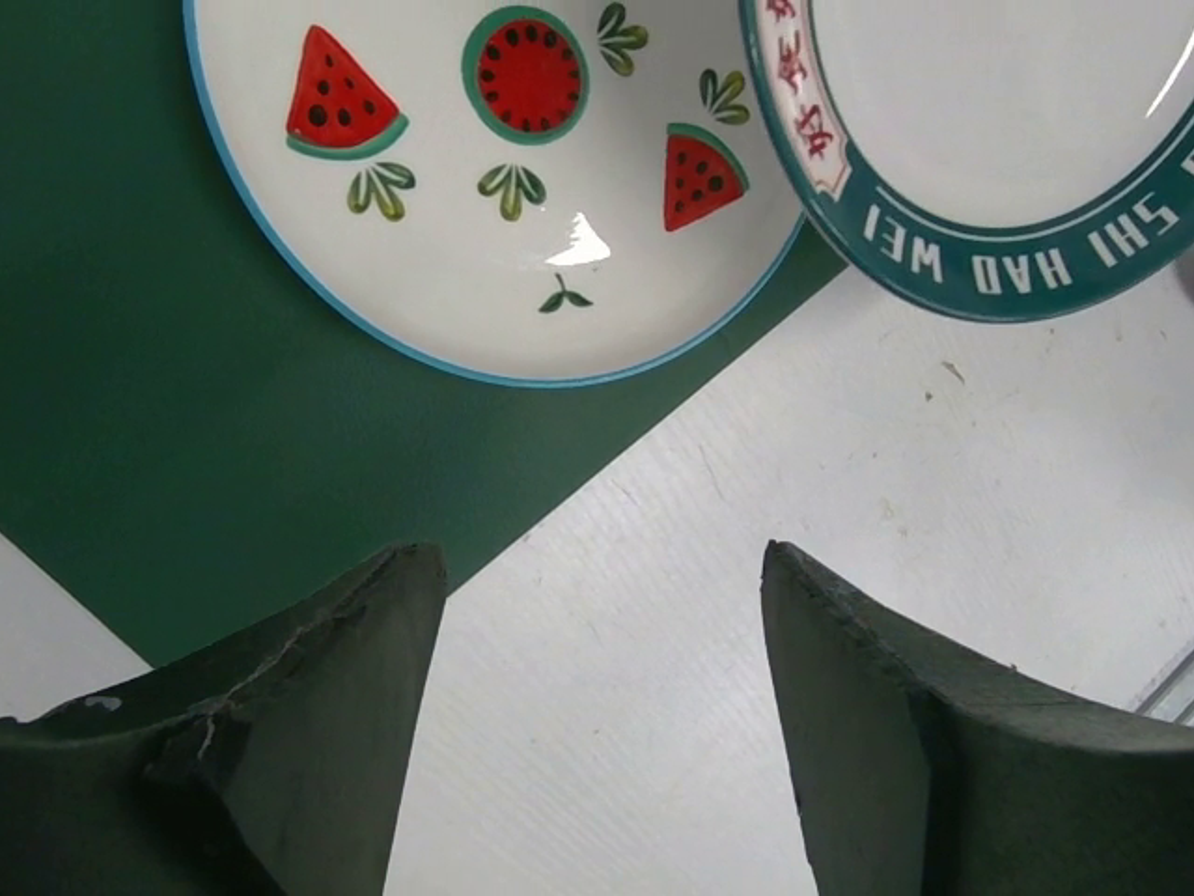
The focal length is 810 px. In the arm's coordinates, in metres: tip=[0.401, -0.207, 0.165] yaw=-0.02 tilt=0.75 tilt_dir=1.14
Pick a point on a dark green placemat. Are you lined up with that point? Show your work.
Dark green placemat: pixel (62, 318)
Going straight down, the gripper lands at: (458, 427)
Offset right in the image: about -0.117 m
Offset up in the image: about 0.041 m
Image right, in the arm's axes = (cos(yaw), sin(yaw)) = (cos(-0.02), sin(-0.02)) = (1.000, -0.020)
Image up, in the arm's axes = (-sin(yaw), cos(yaw)) = (0.020, 1.000)
Move = offset right * image right + offset up * image up = -0.117 * (1.000, -0.020) + 0.041 * (0.020, 1.000) = (-0.116, 0.043) m
Goal = tip + move = (0.401, -0.207) + (-0.116, 0.043) = (0.285, -0.164) m
Distance to move = sqrt((-0.116)^2 + 0.043^2) = 0.124 m
Lined up (within 0.02 m)? 0.124 >= 0.02, so no
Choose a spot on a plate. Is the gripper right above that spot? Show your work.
Plate: pixel (502, 163)
Going straight down, the gripper lands at: (458, 427)
Offset right in the image: about 0.015 m
Offset up in the image: about 0.088 m
Image right, in the arm's axes = (cos(yaw), sin(yaw)) = (cos(-0.02), sin(-0.02)) = (1.000, -0.020)
Image up, in the arm's axes = (-sin(yaw), cos(yaw)) = (0.020, 1.000)
Move = offset right * image right + offset up * image up = 0.015 * (1.000, -0.020) + 0.088 * (0.020, 1.000) = (0.017, 0.088) m
Goal = tip + move = (0.401, -0.207) + (0.017, 0.088) = (0.418, -0.119) m
Distance to move = sqrt(0.017^2 + 0.088^2) = 0.090 m
Lined up (within 0.02 m)? 0.090 >= 0.02, so no
